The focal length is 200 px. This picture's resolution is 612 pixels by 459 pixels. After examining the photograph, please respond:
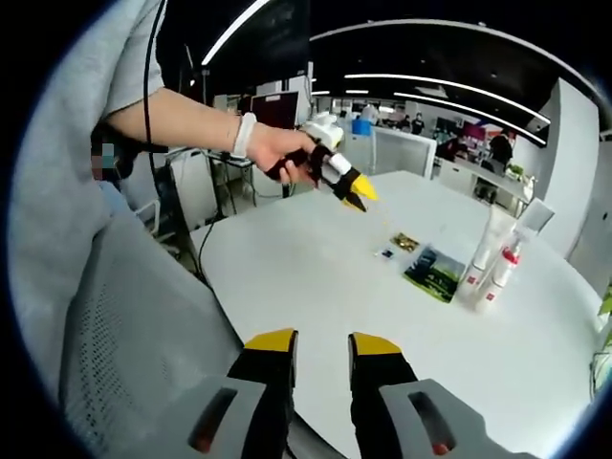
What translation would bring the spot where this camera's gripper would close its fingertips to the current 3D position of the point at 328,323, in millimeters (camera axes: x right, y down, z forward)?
(3, 72, 161)

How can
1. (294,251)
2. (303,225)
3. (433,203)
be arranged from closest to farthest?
(294,251) < (303,225) < (433,203)

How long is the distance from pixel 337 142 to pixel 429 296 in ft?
1.097

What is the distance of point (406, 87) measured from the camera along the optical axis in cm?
372.9

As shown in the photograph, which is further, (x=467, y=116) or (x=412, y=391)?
(x=467, y=116)

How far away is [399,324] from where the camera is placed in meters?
0.285

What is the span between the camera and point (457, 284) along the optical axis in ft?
1.135

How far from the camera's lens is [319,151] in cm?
29.7

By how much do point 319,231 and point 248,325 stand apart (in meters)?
0.285

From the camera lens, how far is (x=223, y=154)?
0.646 metres

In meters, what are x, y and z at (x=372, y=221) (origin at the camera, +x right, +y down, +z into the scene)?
(0.149, -0.051, 0.548)

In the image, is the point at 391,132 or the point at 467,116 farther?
the point at 467,116

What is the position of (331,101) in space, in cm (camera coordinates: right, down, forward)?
(31.4, -354.0, 431.4)

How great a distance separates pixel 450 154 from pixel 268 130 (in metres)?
2.424

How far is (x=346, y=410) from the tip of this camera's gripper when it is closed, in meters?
0.161

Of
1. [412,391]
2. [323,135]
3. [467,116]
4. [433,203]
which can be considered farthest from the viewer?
[467,116]

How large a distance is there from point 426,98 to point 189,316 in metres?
5.889

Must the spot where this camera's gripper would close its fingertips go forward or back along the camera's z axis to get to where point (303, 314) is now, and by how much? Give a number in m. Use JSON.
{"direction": "forward", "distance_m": 0.174}

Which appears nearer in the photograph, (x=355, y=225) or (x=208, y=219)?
(x=355, y=225)

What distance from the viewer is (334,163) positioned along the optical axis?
0.961 ft

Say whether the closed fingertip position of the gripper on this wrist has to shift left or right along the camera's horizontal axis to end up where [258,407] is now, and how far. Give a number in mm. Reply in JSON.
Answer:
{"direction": "left", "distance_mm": 30}

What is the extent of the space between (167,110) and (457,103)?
5905mm

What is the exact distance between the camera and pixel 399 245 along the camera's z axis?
0.463 m

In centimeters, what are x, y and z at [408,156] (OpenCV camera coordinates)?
(56.8, -52.8, 111.5)

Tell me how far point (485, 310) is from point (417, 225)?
12.76 inches

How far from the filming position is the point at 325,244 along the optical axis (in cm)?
45.3

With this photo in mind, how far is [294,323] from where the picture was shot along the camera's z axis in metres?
0.285
